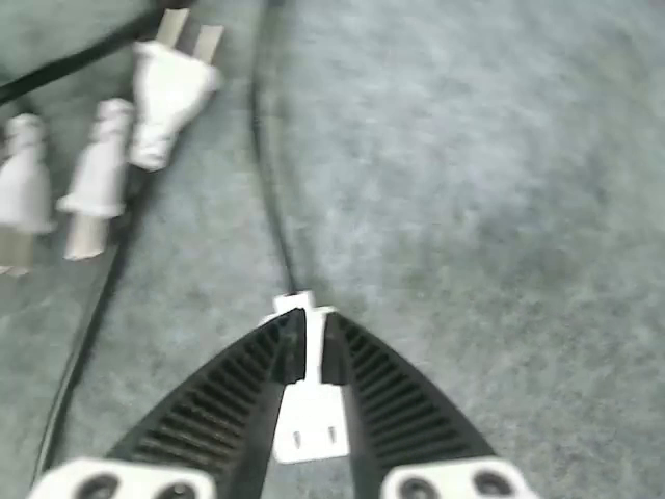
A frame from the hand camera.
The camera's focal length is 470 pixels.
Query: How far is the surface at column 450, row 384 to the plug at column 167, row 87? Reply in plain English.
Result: Approximately 153 millimeters.
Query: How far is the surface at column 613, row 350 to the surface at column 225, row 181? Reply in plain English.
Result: Approximately 161 millimeters.
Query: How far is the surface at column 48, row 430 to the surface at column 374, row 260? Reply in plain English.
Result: Approximately 138 millimeters.
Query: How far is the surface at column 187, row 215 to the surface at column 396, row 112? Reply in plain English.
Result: Approximately 87 millimeters.
